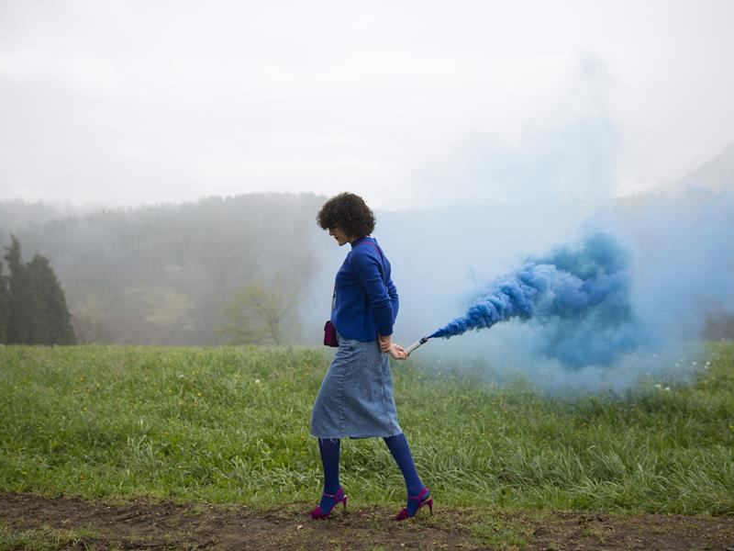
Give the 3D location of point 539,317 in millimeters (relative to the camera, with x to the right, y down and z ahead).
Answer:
(2397, 583, 7789)

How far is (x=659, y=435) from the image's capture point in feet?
24.2

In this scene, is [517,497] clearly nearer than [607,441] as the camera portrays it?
Yes

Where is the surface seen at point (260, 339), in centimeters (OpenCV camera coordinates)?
(-921, 551, 4866)

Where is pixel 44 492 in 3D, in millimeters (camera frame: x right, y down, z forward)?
(-3139, 2114, 5525)

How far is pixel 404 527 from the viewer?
4.39m

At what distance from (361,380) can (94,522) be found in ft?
8.50

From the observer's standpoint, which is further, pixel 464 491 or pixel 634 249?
pixel 634 249

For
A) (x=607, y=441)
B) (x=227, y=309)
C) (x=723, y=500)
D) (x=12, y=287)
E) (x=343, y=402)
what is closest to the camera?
(x=343, y=402)

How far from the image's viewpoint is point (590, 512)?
195 inches

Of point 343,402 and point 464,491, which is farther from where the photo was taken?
point 464,491

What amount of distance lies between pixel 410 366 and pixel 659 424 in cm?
448

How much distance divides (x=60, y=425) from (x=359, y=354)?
16.2 feet

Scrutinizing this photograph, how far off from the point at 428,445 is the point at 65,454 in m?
4.28

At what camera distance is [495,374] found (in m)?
10.5

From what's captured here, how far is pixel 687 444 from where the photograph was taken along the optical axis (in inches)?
291

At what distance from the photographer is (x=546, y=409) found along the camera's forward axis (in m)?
8.55

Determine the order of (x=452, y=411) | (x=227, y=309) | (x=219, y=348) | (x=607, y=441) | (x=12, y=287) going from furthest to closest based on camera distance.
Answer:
(x=227, y=309), (x=12, y=287), (x=219, y=348), (x=452, y=411), (x=607, y=441)

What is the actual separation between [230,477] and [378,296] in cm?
301

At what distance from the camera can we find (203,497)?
17.4 ft

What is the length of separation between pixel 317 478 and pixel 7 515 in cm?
277

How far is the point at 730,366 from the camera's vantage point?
11.4 meters

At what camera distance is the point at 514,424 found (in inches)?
304
